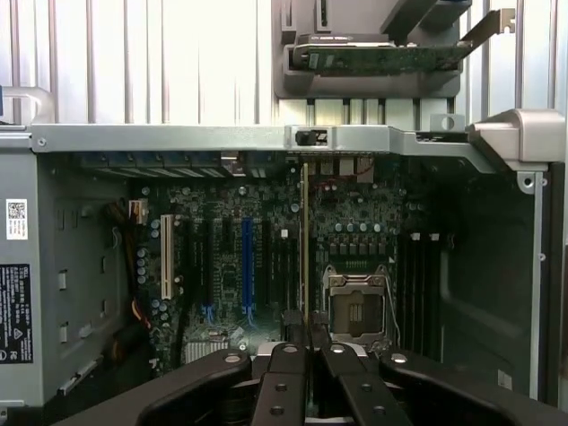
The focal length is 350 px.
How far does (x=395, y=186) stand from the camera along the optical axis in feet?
1.244

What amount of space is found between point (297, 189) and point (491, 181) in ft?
0.587

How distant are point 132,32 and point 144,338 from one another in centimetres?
32.1

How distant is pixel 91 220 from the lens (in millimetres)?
289

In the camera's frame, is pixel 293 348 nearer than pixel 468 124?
Yes

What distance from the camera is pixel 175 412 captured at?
0.082m

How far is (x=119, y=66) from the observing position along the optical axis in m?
0.380

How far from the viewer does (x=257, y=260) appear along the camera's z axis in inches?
14.66

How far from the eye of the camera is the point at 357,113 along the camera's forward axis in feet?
1.294

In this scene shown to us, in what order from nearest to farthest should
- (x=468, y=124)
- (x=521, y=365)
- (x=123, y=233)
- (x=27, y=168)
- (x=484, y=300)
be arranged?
1. (x=27, y=168)
2. (x=521, y=365)
3. (x=484, y=300)
4. (x=123, y=233)
5. (x=468, y=124)

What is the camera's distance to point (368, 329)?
1.235 ft

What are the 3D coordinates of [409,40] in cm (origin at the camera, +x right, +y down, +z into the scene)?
(13.8, -19.0, 38.7)

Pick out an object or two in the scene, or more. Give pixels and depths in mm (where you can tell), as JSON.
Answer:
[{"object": "socket", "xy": [357, 307], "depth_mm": 376}, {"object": "ram", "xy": [306, 239]}]

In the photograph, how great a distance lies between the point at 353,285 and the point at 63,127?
29.2 centimetres

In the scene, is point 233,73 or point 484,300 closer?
point 484,300

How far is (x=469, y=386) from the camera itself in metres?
0.085

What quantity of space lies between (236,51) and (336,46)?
0.126 metres

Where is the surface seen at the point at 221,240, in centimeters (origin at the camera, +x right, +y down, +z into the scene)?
(-6.6, 2.9, 37.2)
